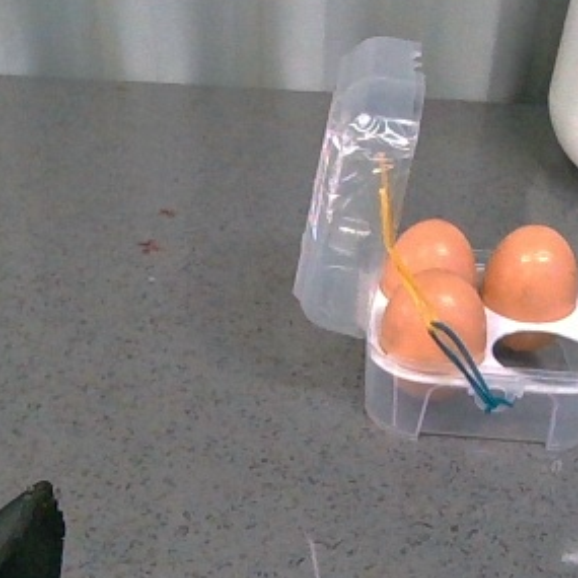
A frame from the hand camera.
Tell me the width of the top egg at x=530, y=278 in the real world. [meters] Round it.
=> 0.04 meters
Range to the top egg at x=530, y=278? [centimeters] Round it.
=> The top egg at x=530, y=278 sits about 34 centimeters away.
